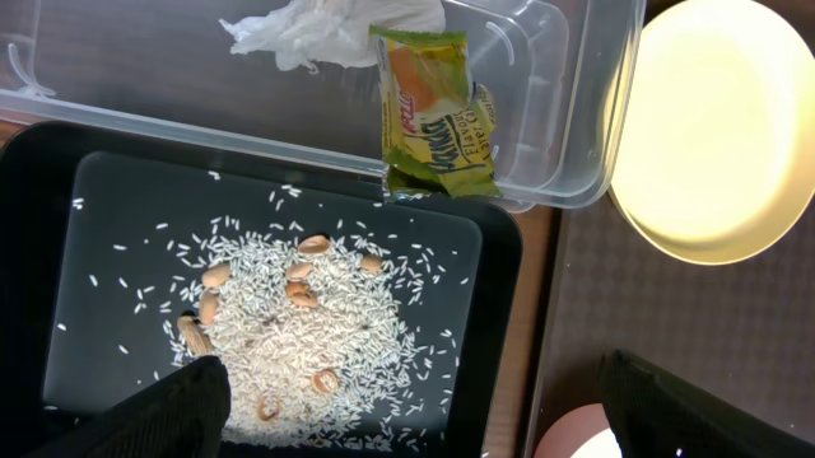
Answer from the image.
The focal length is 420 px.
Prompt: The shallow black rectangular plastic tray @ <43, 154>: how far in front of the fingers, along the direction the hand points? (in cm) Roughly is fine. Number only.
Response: 13

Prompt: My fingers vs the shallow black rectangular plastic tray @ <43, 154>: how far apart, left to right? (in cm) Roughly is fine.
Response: left: 19

